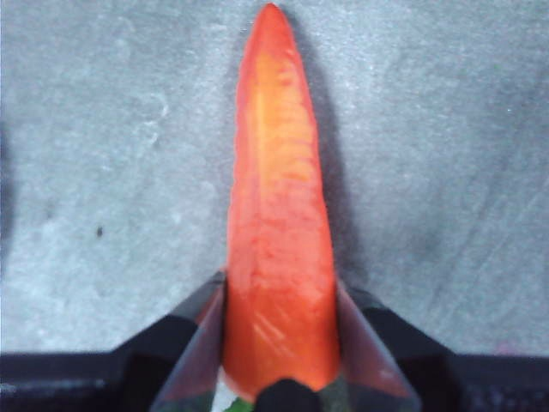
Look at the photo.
[request] The surface at (490,63) vs the carrot near (279,196): is the first one nearer the camera? Reply YES or NO.
[reply] NO
[request] Distance of the surface at (101,360) from the lens?
[reply] 5.7cm
[request] What distance is the surface at (519,170) from the camera at?
[reply] 14.4cm
[request] Straight-line distance, the surface at (156,72) to the carrot near (279,196)?
[reply] 9.4cm
[request] Range to the surface at (471,30)?
[reply] 15.3cm
